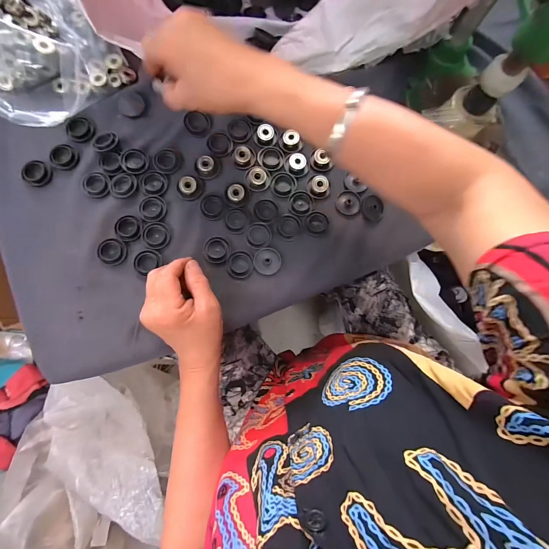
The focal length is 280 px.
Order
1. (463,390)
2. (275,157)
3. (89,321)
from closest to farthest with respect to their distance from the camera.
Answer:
(463,390), (89,321), (275,157)

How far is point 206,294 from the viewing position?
0.300 meters

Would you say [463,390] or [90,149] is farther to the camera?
[90,149]

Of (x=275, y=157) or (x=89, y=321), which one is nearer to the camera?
(x=89, y=321)

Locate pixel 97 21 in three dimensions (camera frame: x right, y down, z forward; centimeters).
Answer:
(-18.6, -26.5, 29.8)

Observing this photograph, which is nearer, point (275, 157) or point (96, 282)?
point (96, 282)

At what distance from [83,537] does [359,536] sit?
52.8 cm

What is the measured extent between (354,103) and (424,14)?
0.772 ft

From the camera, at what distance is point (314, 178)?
1.227 ft

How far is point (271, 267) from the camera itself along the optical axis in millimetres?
356

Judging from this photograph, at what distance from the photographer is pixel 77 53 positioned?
346 mm

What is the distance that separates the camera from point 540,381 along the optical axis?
15.5cm

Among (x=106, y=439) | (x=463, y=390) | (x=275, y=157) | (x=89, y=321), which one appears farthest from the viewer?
(x=106, y=439)

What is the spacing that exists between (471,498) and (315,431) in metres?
0.135

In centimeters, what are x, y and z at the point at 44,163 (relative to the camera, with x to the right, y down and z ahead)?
(-28.7, -13.8, 35.5)

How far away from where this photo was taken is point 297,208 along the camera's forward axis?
14.61 inches

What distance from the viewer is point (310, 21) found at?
374mm

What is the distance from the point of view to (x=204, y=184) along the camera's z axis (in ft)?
1.206

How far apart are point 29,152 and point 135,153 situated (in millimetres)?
134

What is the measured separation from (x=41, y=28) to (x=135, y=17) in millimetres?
153

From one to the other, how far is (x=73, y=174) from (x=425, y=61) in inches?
19.19

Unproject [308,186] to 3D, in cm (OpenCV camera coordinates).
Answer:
(4.5, -11.7, 37.7)

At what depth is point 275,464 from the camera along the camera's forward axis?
10.16 inches
